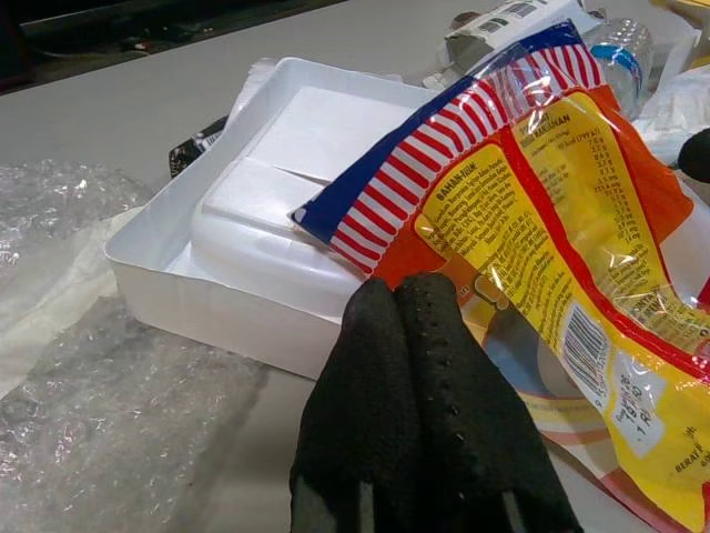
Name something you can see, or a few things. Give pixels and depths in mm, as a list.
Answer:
- snack packet [554, 211]: 128 mm

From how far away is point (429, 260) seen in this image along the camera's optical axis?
0.374 feet

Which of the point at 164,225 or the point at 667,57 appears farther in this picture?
the point at 667,57

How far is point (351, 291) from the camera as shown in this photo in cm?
11.9

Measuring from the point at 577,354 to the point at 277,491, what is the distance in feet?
0.275

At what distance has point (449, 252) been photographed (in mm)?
112

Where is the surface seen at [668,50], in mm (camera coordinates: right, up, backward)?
(213, 146, -309)

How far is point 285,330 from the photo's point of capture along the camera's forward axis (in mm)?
121

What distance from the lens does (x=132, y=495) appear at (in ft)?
0.367

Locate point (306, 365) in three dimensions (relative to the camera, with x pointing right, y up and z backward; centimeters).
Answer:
(-1.5, -3.0, -13.0)

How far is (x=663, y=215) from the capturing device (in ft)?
0.454

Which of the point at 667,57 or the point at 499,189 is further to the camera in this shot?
the point at 667,57

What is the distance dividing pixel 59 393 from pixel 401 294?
0.098m

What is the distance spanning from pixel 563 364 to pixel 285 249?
75 mm

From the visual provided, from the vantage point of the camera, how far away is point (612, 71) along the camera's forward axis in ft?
0.778

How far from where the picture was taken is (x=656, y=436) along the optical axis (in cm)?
11.4

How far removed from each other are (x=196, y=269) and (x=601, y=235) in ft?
0.397
